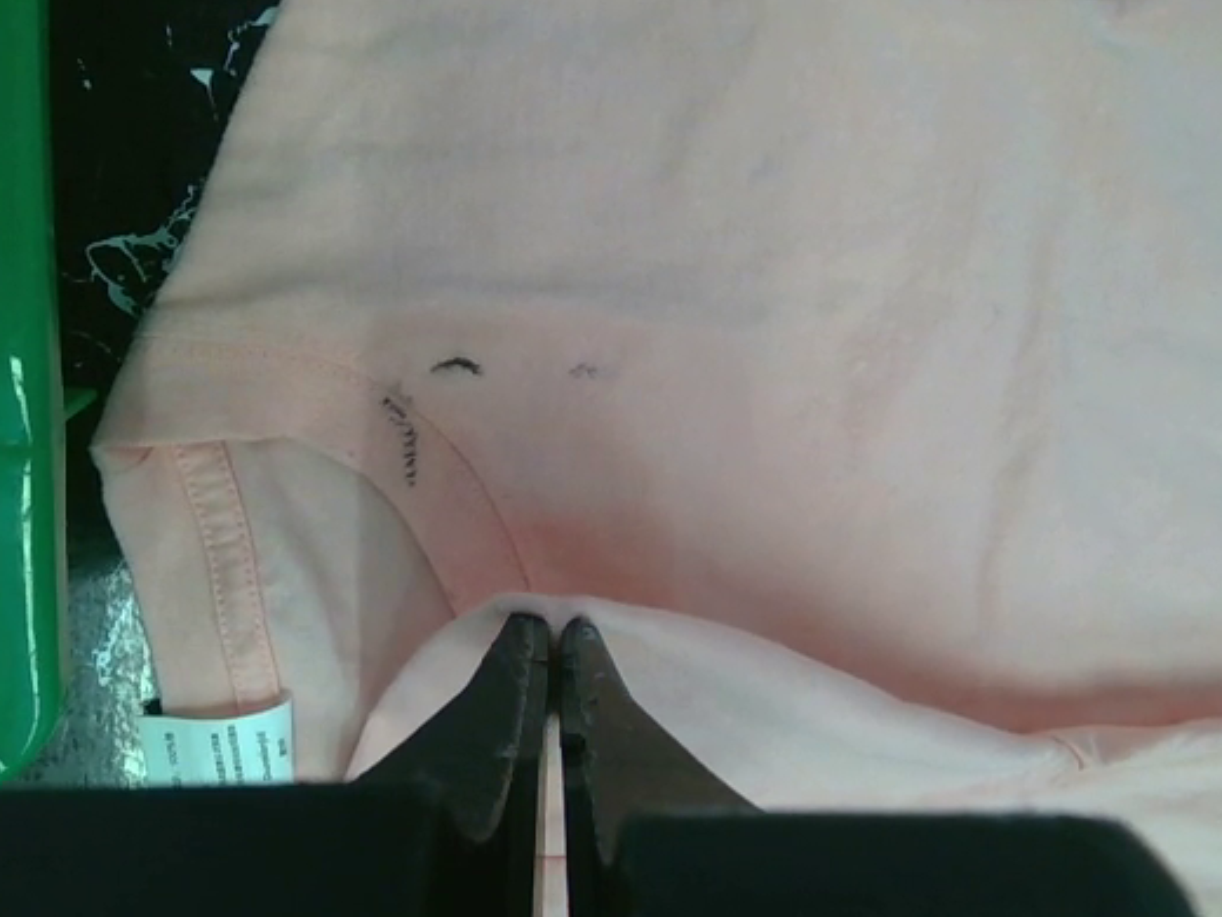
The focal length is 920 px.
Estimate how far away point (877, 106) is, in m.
0.225
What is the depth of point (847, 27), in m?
0.218
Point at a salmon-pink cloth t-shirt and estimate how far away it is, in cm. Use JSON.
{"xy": [830, 323], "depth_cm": 23.8}
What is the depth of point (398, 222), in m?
0.201
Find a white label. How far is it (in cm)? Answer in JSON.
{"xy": [186, 751], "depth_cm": 22.2}
